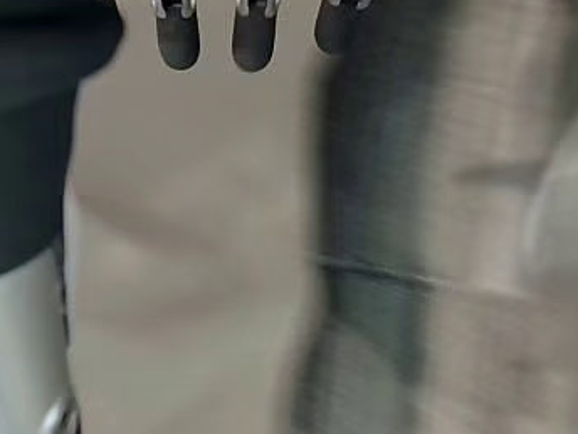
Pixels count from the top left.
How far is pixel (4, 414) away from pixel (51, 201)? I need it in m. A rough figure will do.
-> 0.03m.
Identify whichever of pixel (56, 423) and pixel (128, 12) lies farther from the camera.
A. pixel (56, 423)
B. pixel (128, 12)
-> B
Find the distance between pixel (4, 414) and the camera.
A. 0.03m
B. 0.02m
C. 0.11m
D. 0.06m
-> D
